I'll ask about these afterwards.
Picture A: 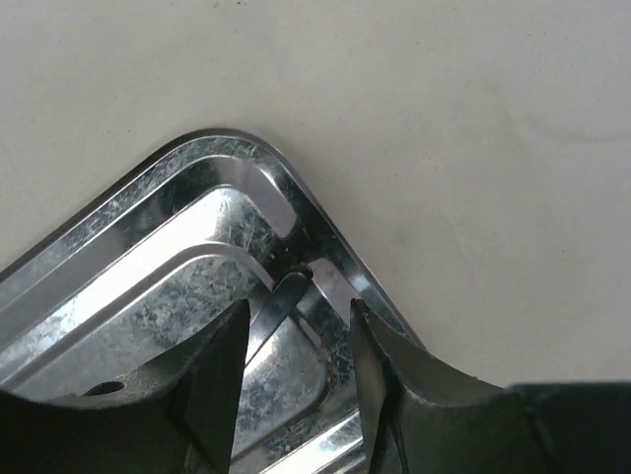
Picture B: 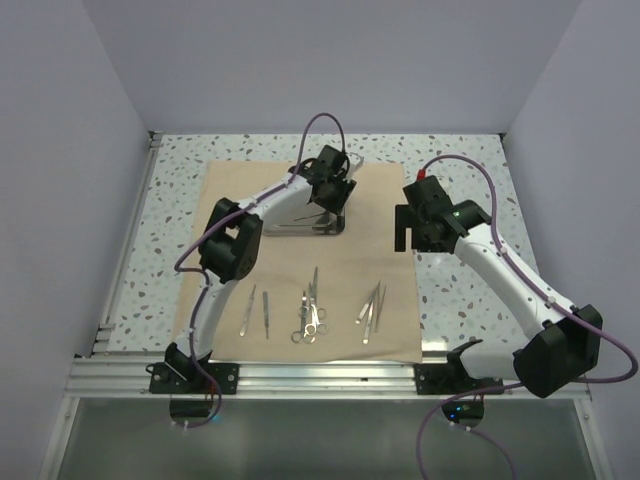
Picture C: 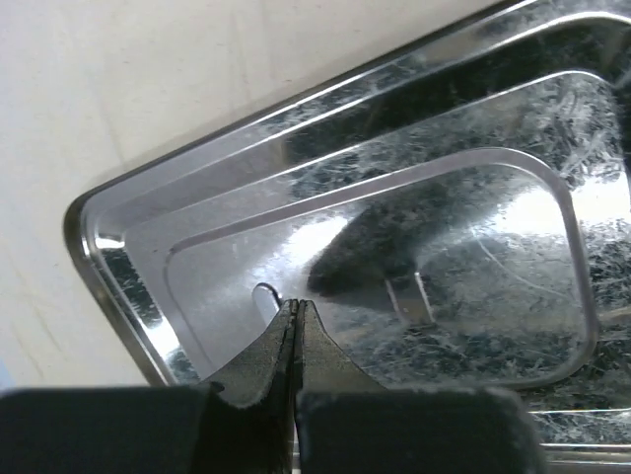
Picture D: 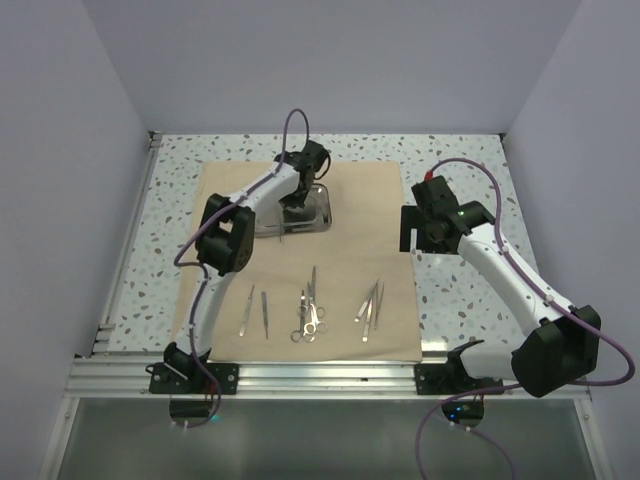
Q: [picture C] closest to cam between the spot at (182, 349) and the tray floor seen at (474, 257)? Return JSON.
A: {"value": "tray floor seen at (474, 257)"}
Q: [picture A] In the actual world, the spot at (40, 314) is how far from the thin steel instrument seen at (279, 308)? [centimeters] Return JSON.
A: {"value_cm": 10.1}
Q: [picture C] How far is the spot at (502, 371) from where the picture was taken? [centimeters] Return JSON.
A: {"value_cm": 14.3}
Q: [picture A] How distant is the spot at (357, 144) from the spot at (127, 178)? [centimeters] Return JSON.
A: {"value_cm": 9.1}
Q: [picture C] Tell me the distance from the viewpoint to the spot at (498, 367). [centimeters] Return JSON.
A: {"value_cm": 14.3}
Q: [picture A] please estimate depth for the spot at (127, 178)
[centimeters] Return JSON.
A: {"value_cm": 15.0}
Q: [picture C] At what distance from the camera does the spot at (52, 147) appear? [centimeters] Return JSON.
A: {"value_cm": 17.9}
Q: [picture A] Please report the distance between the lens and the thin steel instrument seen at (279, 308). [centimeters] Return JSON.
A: {"value_cm": 16.4}
